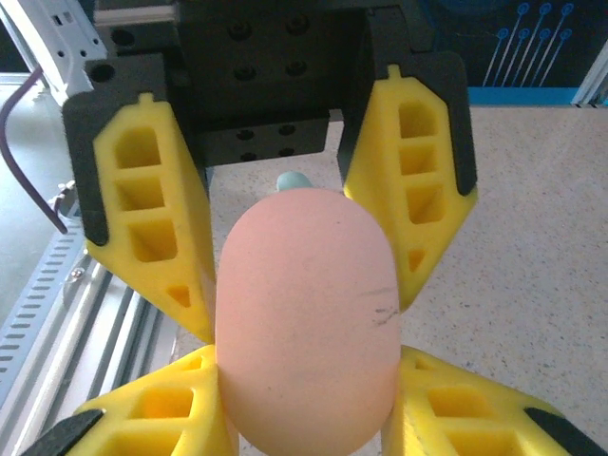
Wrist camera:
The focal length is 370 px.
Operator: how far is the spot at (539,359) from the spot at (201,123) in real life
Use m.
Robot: 0.373 m
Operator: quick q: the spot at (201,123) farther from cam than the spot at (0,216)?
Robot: No
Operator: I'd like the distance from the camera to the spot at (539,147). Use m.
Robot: 0.573 m
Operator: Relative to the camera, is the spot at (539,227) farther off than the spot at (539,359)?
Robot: Yes
